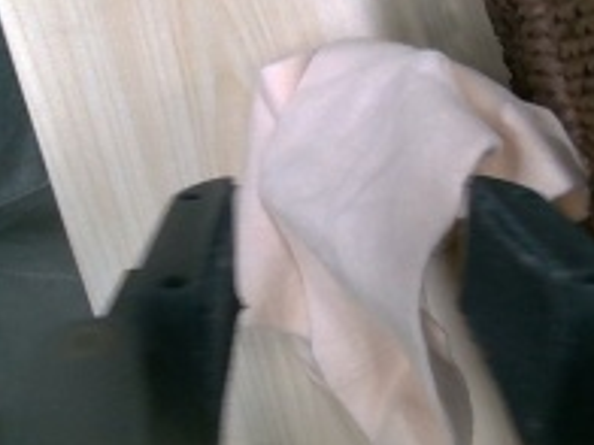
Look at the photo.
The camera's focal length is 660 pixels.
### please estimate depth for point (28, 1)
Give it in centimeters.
22.7 centimeters.

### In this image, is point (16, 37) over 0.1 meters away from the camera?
Yes.

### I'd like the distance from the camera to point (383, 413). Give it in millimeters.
186 millimeters.

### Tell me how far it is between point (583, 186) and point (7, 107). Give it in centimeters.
30.2 centimeters.

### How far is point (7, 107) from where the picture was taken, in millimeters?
334 millimeters.

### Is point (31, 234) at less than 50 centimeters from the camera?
Yes.

